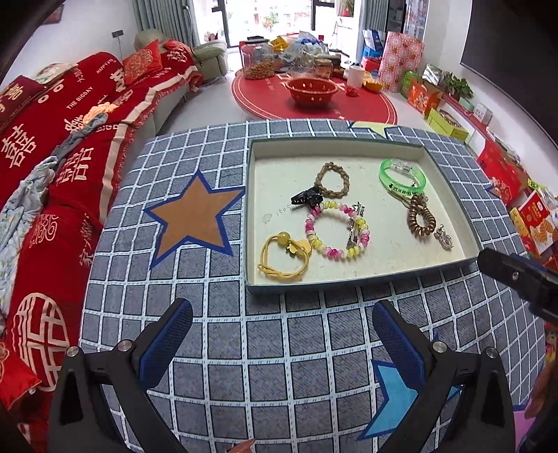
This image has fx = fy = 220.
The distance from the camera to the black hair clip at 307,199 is 24.6 cm.
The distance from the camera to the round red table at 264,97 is 68.2 cm.
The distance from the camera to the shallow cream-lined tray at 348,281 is 17.9 cm.
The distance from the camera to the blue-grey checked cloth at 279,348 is 17.9 cm.
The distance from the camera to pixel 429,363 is 5.3 cm.
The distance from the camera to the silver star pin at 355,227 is 22.8 cm.
